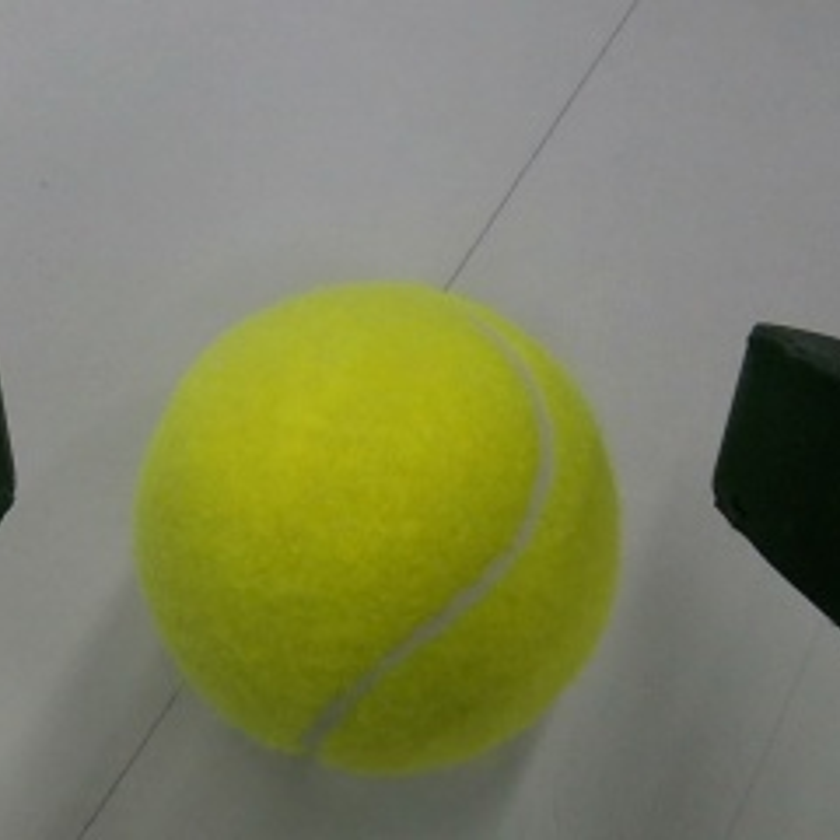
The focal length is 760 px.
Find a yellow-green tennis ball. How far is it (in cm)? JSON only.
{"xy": [379, 512], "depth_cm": 7.8}
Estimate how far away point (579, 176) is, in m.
0.16
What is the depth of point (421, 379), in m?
0.08
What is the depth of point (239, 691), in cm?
8.7
